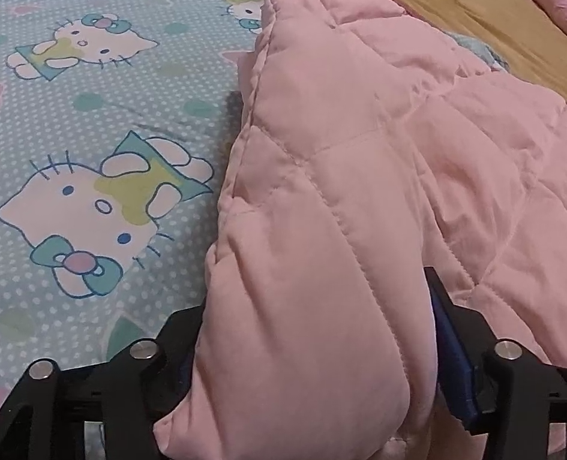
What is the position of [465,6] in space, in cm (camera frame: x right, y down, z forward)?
(35.0, -43.3, 56.0)

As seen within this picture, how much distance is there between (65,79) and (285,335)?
25.1cm

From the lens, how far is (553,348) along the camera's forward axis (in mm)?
98

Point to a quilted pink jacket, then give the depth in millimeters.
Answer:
[386, 167], 101 millimeters

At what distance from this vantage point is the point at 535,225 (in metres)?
0.121

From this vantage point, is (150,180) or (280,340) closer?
(280,340)

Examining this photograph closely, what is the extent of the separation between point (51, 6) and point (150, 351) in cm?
35.3

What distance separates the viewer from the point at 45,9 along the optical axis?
0.251 m

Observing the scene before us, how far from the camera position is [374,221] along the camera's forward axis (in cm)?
8.9

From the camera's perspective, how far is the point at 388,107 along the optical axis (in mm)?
142

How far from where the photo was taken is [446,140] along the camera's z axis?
0.446 ft

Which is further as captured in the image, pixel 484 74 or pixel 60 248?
pixel 484 74

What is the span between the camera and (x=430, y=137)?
0.136 meters

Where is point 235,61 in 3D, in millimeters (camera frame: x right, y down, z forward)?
(-42, -137, 280)

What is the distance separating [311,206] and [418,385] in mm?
52

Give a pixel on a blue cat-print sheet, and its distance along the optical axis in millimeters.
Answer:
(26, 77), 210 millimeters

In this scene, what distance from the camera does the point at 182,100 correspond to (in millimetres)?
237

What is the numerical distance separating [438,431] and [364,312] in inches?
1.96
